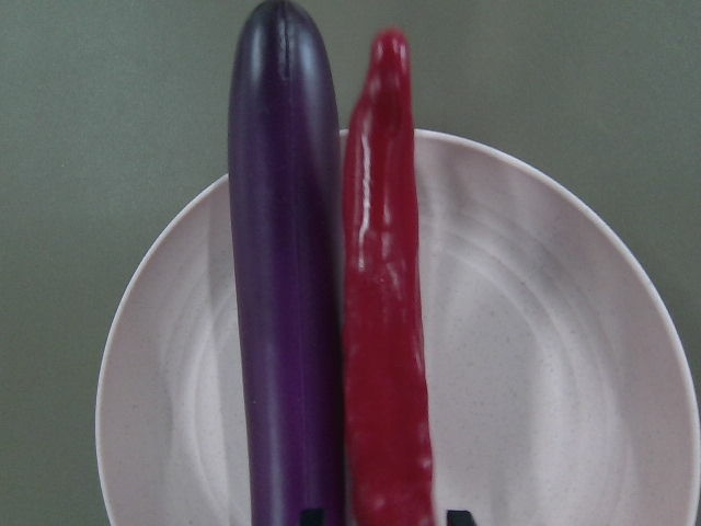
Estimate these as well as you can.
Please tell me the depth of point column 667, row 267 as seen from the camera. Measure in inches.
7.8
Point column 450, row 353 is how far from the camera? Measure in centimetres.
21.1
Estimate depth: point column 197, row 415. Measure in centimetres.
23.1
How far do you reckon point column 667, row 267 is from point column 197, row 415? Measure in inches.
8.2
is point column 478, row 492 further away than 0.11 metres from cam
Yes
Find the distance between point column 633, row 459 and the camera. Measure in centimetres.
18.5
